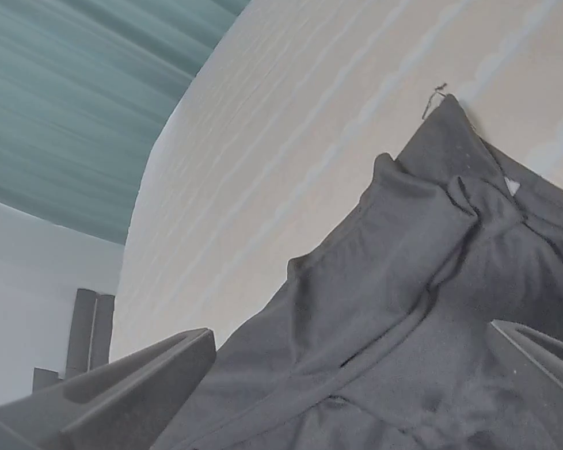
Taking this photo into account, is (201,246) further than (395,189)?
Yes

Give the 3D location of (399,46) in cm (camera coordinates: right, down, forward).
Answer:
(10.8, -17.0, 23.8)

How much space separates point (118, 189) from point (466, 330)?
237.2cm

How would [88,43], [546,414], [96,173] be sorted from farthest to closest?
[96,173] → [88,43] → [546,414]

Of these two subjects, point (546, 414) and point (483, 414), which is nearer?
point (546, 414)

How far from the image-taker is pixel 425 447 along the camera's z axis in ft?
0.412

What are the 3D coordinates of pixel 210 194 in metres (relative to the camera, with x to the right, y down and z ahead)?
(-0.123, -0.051, 0.515)

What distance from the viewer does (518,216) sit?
0.120 meters

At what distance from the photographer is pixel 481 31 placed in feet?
0.545

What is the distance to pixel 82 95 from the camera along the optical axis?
150.4cm

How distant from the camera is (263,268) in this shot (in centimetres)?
31.7

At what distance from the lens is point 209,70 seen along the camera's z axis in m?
0.989

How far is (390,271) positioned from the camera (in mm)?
167

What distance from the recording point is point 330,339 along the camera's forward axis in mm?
200

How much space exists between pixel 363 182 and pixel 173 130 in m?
1.065

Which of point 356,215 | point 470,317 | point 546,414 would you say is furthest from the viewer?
point 356,215

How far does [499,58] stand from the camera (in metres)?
0.152

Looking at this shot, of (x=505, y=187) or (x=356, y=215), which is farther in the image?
(x=356, y=215)

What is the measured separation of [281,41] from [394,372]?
0.550 m

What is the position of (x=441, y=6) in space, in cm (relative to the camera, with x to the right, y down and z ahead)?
(14.2, -20.3, 20.4)

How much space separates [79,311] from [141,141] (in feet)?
4.401

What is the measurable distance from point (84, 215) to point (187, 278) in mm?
2250

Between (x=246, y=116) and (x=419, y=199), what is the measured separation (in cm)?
39.8
